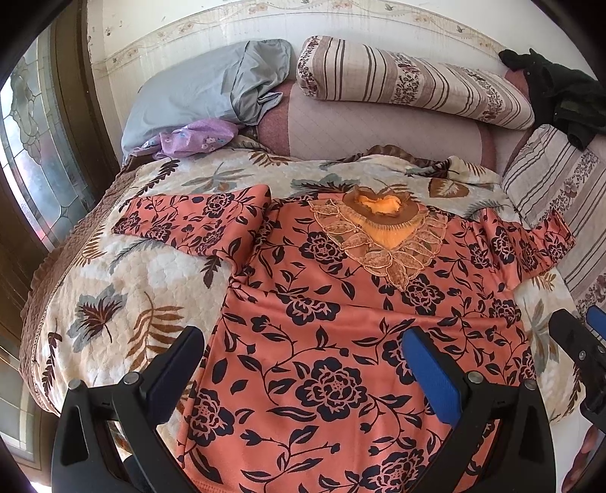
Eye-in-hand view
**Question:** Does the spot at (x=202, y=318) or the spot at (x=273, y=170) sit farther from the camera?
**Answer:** The spot at (x=273, y=170).

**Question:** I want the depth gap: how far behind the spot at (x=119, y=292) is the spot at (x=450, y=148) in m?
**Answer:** The spot at (x=450, y=148) is 0.233 m farther back.

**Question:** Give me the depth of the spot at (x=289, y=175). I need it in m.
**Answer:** It's about 0.518 m away.

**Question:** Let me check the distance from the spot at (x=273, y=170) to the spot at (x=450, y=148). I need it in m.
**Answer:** I'd say 0.527 m.

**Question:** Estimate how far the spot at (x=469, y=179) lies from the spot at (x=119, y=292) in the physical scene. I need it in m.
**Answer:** They're about 0.874 m apart.

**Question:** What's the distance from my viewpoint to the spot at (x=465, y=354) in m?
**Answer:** Its depth is about 0.225 m.

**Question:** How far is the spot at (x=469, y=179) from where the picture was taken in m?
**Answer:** 0.518 m or so.

